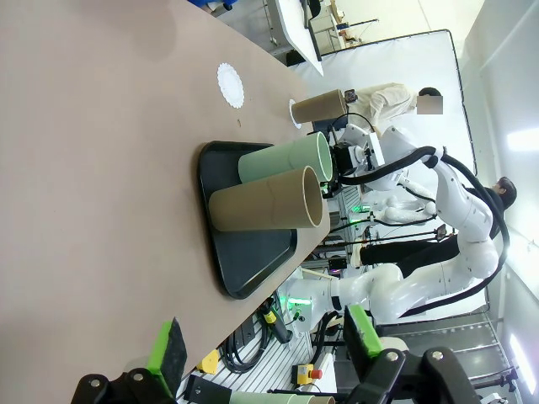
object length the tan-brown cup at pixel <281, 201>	167 mm
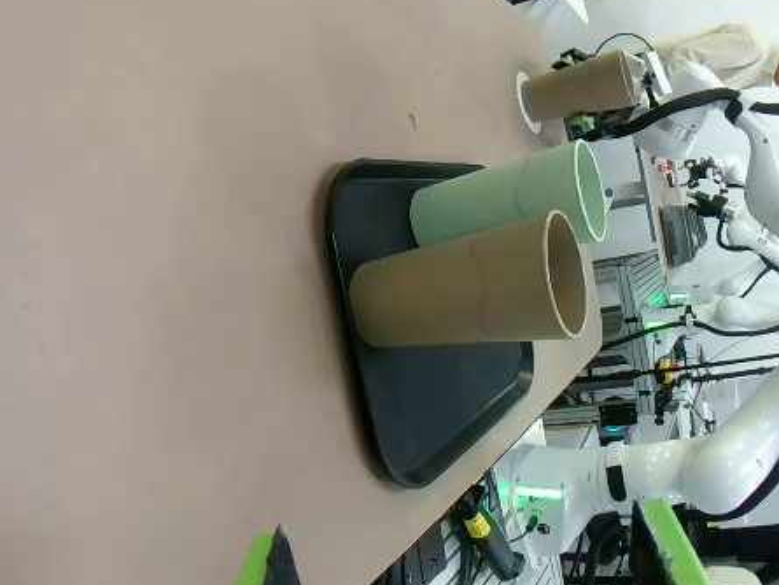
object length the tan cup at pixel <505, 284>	169 mm
